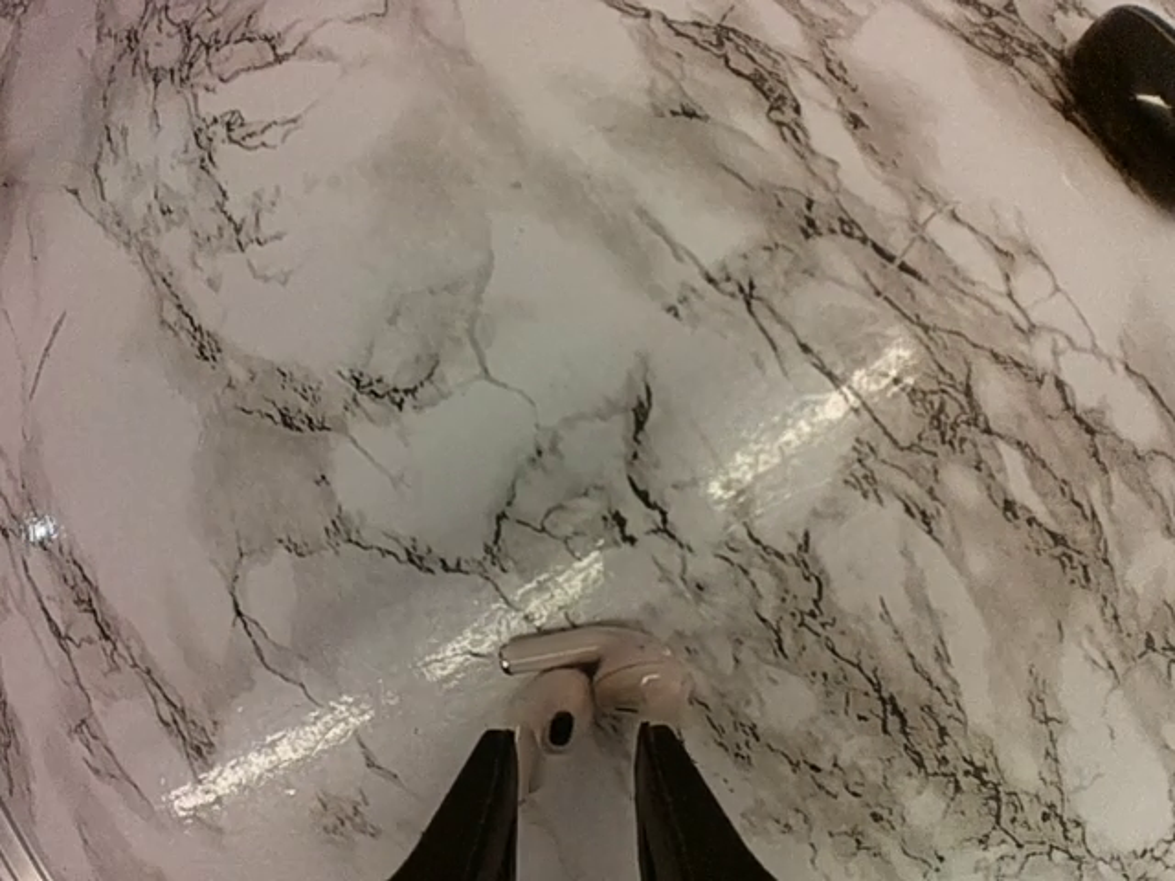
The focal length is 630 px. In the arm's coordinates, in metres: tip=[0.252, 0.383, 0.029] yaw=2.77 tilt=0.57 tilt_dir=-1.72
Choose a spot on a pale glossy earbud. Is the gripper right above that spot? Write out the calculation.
Pale glossy earbud: pixel (637, 678)
Where the gripper would land: (591, 721)
Offset right in the image ≈ 0.008 m
Offset up in the image ≈ 0.010 m
Image right, in the arm's axes = (cos(yaw), sin(yaw)) = (cos(2.77), sin(2.77)) = (-0.932, 0.363)
Image up, in the arm's axes = (-sin(yaw), cos(yaw)) = (-0.363, -0.932)
Move = offset right × image right + offset up × image up = 0.008 × (-0.932, 0.363) + 0.010 × (-0.363, -0.932) = (-0.011, -0.006) m
New position = tip + move = (0.252, 0.383) + (-0.011, -0.006) = (0.241, 0.377) m
Distance to move = √((-0.011)² + (-0.006)²) = 0.013 m
Lined up (within 0.02 m)? 0.013 < 0.02, so yes
